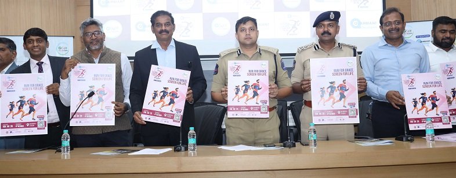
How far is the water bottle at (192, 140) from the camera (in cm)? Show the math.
Opposite edges: (192, 126), (192, 151)
True size across the line of sight ≈ 16.8 cm
Apparent size = 151 − 126 = 25 px
Focal length ≈ 420 px
Depth = focal length × true size / apparent size = 420 × 16.8 / 25 = 282.2 cm
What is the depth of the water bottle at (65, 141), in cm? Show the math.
Opposite edges: (65, 129), (65, 153)
True size across the line of sight ≈ 16.4 cm
Apparent size = 153 − 129 = 24 px
Depth = focal length × true size / apparent size = 420 × 16.4 / 24 = 287.0 cm
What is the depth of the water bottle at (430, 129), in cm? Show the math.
Opposite edges: (429, 117), (430, 141)
True size across the line of sight ≈ 17.4 cm
Apparent size = √((430 − 429)² + (141 − 117)²) = 24 px
Depth = focal length × true size / apparent size = 420 × 17.4 / 24 = 304.5 cm
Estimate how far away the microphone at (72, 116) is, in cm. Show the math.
Opposite edges: (93, 91), (63, 129)
True size across the line of sight ≈ 36.6 cm
Apparent size = √((93 − 63)² + (129 − 91)²) = 48 px
Depth = focal length × true size / apparent size = 420 × 36.6 / 48 = 320.2 cm
